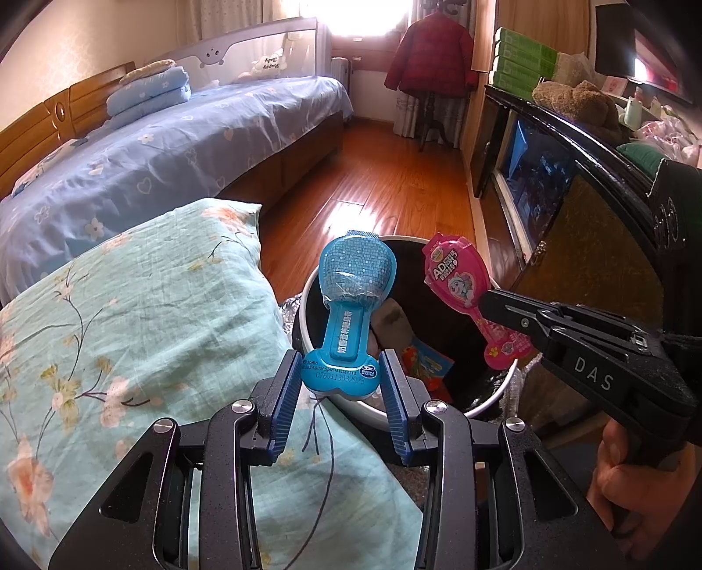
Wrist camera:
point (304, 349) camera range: 7.8 in
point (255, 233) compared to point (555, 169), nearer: Point (255, 233)
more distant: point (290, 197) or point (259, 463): Point (290, 197)
